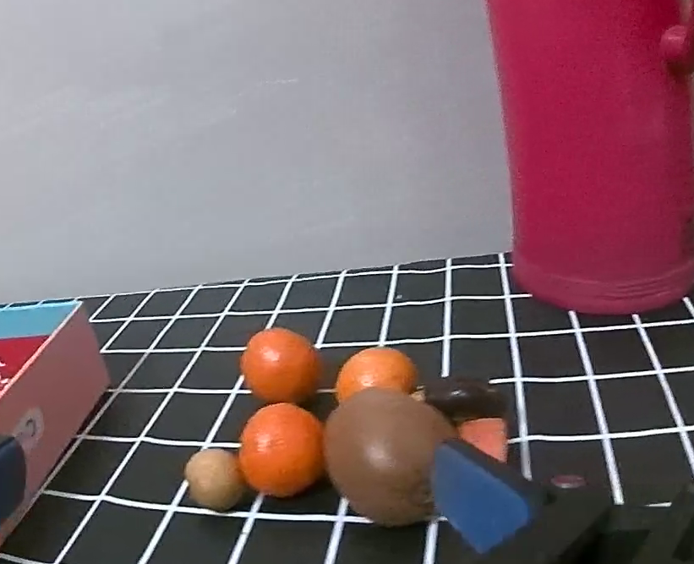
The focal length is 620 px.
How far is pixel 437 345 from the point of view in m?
0.363

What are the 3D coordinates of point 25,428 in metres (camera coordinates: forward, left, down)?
(0.277, 0.158, 0.074)

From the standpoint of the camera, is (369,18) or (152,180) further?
(152,180)

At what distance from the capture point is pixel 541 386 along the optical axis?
1.023 feet

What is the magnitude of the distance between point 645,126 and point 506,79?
0.293 feet

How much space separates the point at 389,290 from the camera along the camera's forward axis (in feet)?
1.428

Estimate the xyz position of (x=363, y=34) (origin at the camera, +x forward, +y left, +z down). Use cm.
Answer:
(44.0, -1.8, -18.2)

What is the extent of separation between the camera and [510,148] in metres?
0.383

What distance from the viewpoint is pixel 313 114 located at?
470mm

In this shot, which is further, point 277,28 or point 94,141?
point 94,141

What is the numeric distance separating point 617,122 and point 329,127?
229 mm

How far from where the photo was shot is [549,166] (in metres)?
0.350

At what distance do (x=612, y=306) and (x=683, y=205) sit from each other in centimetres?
7.6

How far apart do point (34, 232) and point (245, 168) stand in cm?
23.0

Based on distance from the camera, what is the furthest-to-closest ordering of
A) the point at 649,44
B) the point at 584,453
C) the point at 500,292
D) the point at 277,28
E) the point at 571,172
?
the point at 277,28
the point at 500,292
the point at 571,172
the point at 649,44
the point at 584,453

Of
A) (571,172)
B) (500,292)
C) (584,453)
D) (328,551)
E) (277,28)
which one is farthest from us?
(277,28)

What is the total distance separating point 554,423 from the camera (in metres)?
0.284

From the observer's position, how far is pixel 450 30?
1.413 feet

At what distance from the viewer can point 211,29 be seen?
1.482 feet

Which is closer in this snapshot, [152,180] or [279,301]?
[279,301]

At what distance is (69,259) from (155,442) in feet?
1.023

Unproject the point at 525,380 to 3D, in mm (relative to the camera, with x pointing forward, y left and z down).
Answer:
(319, -95, 51)

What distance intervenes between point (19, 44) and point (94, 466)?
0.389 m
